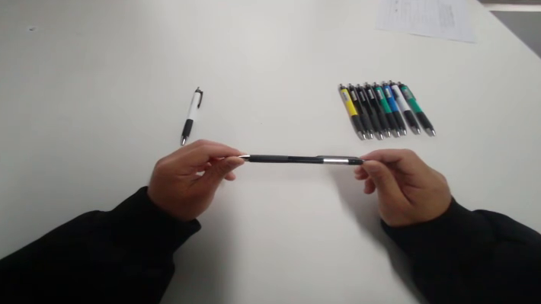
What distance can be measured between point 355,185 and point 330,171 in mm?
40

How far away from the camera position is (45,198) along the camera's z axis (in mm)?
360

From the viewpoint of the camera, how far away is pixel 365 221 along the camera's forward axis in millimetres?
309

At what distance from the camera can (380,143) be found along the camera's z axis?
35.9 cm

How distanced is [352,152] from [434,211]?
0.433ft

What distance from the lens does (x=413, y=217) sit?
24.6 cm

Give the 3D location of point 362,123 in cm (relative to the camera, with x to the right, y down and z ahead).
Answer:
(14.3, -6.1, 37.5)

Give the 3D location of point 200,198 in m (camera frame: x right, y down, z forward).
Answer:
(-0.069, 0.059, 0.238)

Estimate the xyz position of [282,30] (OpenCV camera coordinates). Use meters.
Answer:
(0.026, -0.361, 0.496)

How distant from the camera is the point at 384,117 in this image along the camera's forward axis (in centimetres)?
38.1

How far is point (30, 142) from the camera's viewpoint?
0.361m

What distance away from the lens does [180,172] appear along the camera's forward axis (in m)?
0.226

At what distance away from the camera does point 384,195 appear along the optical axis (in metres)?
0.257

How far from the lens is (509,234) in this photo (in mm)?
247
